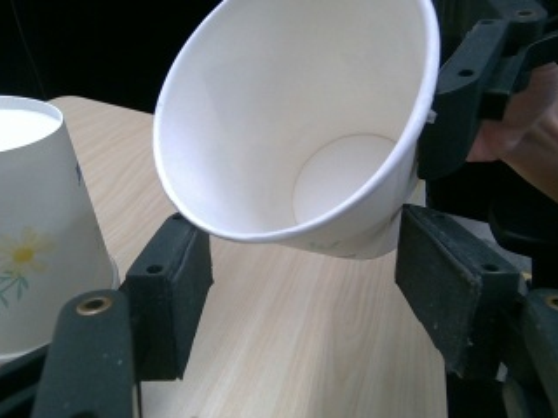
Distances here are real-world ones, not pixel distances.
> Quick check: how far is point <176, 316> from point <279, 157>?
10.0 cm
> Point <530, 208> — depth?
40.8 cm
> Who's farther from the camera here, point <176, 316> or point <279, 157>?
Point <279, 157>
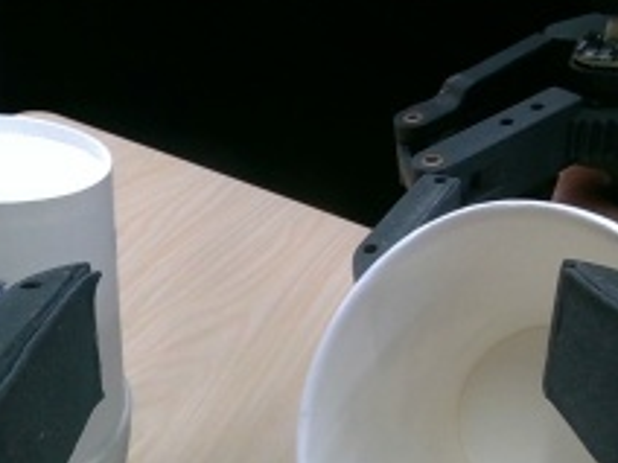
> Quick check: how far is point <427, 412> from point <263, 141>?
93.1 cm
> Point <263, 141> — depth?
104.4 cm
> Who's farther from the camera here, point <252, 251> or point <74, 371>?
Point <252, 251>
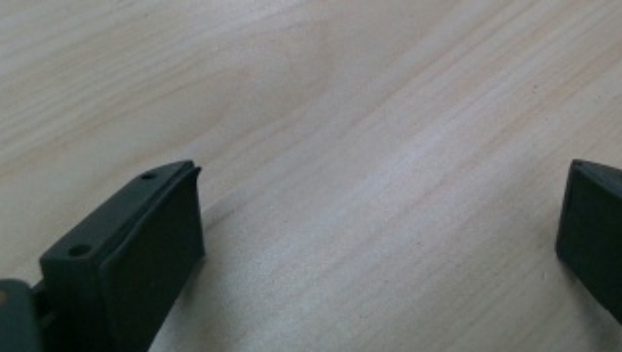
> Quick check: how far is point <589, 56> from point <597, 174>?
7.3 cm
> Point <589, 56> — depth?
13.0 cm
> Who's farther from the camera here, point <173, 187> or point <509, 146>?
Point <509, 146>
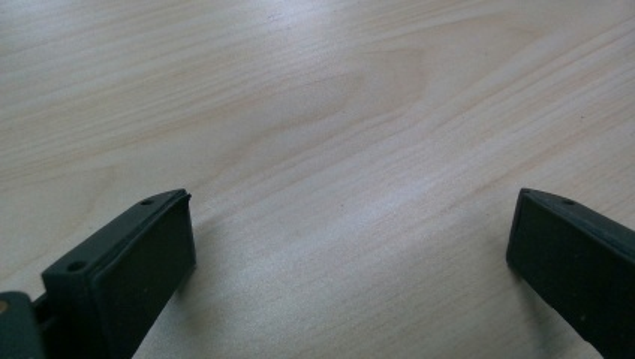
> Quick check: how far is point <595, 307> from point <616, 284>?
0.6 cm
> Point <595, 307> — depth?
6.2 cm
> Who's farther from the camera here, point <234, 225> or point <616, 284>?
Point <234, 225>
